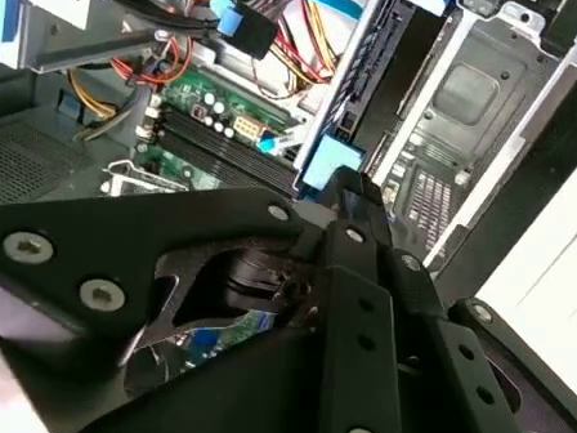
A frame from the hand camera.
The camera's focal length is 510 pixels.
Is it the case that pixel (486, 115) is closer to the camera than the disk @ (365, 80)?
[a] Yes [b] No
[b] No
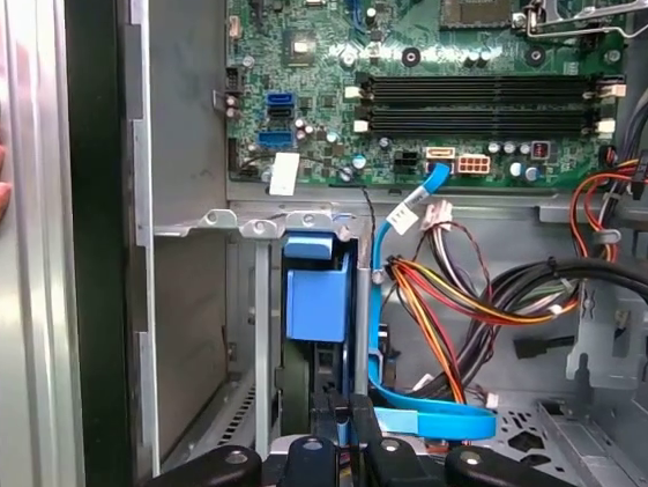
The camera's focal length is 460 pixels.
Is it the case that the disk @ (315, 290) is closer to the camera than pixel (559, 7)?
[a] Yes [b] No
[a] Yes
